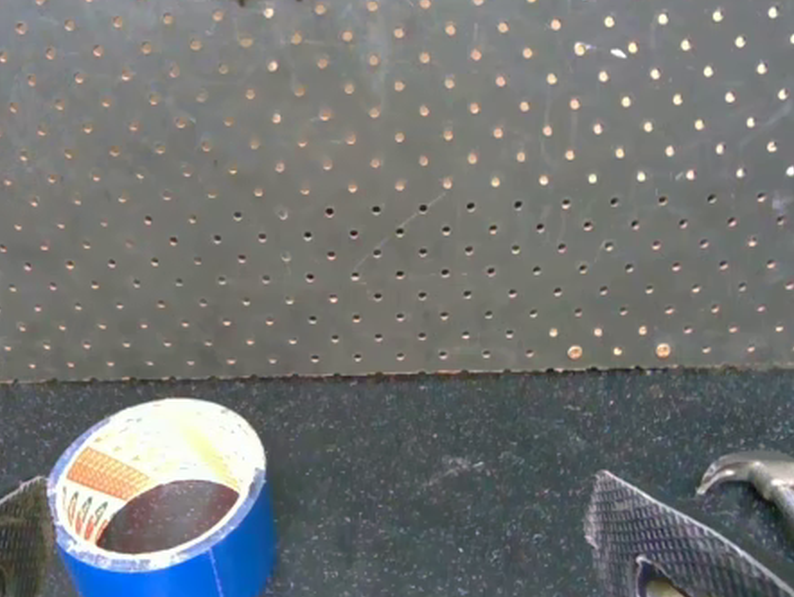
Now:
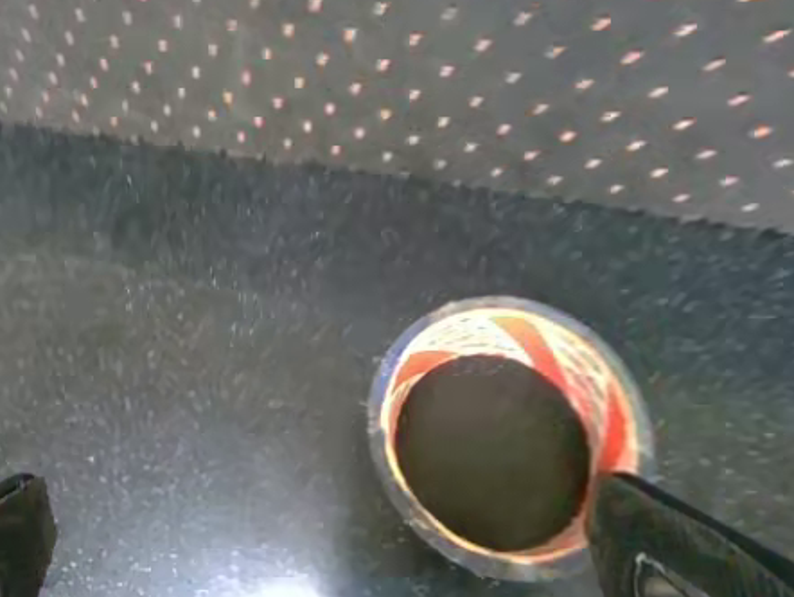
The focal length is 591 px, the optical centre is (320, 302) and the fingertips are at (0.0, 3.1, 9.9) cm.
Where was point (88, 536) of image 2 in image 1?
out of view
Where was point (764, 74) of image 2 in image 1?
[317, 262]
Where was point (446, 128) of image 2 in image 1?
[146, 330]
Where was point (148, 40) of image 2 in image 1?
out of view
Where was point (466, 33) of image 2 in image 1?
[143, 254]
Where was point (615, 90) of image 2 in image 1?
[242, 283]
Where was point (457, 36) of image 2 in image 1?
[138, 258]
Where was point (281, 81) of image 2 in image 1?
[25, 309]
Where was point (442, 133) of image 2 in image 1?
[145, 335]
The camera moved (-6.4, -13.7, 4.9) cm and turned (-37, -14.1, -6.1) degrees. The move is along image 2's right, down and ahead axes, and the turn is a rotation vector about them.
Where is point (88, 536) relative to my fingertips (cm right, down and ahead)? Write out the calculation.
Match in image 1: out of view, so can't triangulate
Estimated depth: about 25.2 cm
Right of the camera = (x - centre x) * depth / focal length = (88 - 320) * 25.2 / 591 = -9.9 cm
Down from the camera = (y - centre y) * depth / focal length = (536 - 302) * 25.2 / 591 = 10.0 cm
From the fingertips = (right, down, depth) - fingertips = (-9.9, 10.0, 25.2) - (0.0, 3.1, 9.9) = (-9.9, 6.9, 15.3) cm
Between the fingers? no
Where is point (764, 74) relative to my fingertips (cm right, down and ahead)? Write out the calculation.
Match in image 1: (317, 262)
Lens distortion: small
Without the rotation = (317, 262) rotated by (37, 14.1, 6.1) degrees = (527, -213)
Disparity in y = -213 - 74 = -287 px
Pixels from centre = -213 - 302 = -515 px
Depth = (focal length * move down - pixels from centre * move ahead) / disparity = (591 * (-13.7) - (-515) * 4.9) / (-287) = (-8096.7 - (-2523.5)) / (-287) = -5573.2 / (-287) = 19.4 cm
Right of the camera: about 14.8 cm
Down from the camera: about -7.6 cm
From the fingertips = (right, down, depth) - fingertips = (14.8, -7.6, 19.4) - (0.0, 3.1, 9.9) = (14.8, -10.7, 9.5) cm
Between the fingers? no
